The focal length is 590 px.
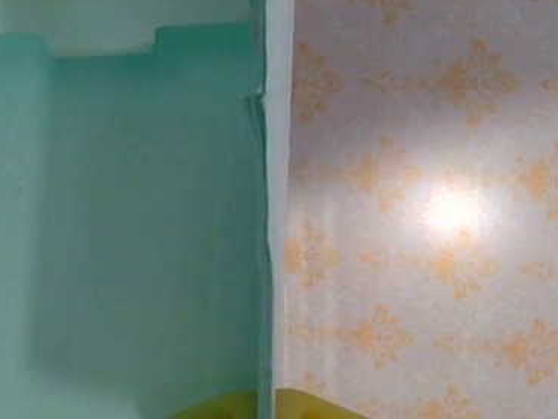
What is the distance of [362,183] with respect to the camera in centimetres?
46.6

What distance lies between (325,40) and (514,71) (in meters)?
0.136

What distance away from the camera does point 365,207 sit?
0.473 meters

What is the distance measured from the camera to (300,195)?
48.0 centimetres

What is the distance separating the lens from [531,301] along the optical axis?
468mm

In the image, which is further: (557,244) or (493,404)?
(493,404)

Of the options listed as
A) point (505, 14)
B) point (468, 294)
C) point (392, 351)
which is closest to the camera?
point (505, 14)

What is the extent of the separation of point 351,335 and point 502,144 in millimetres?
201

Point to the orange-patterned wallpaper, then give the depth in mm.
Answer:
[502,141], 433 mm

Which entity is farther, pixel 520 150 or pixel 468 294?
pixel 468 294

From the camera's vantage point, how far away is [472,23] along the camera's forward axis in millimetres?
412

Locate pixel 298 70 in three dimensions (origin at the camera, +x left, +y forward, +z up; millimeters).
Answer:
(-15, 446, 105)

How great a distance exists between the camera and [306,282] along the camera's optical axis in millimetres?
504

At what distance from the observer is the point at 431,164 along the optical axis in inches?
17.71

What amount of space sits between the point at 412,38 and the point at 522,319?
238 millimetres

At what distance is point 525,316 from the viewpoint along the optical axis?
1.551 ft

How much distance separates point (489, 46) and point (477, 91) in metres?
0.032

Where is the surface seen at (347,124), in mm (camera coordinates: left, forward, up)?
(-52, 454, 65)
